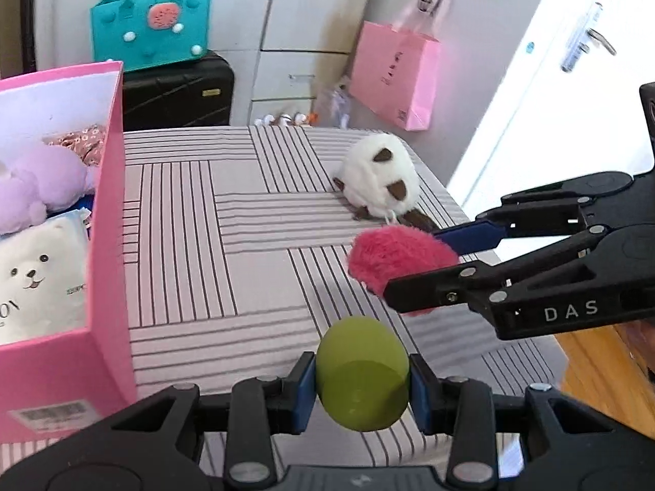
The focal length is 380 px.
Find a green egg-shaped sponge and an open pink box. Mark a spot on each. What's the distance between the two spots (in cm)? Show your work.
Green egg-shaped sponge: at (361, 372), depth ≈ 12.8 cm
Open pink box: at (40, 367), depth ≈ 10.8 cm
Gap across the image ≈ 12.7 cm
Depth gap = 12.8 - 10.8 = 2.0 cm
Distance = √(gap across the image² + depth gap²) = √(12.7² + 2.0²) = 12.9 cm
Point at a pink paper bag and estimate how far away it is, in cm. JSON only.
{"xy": [395, 77], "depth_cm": 93.9}
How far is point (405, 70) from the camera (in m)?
0.901
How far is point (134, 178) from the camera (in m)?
0.317
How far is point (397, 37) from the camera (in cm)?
89.9
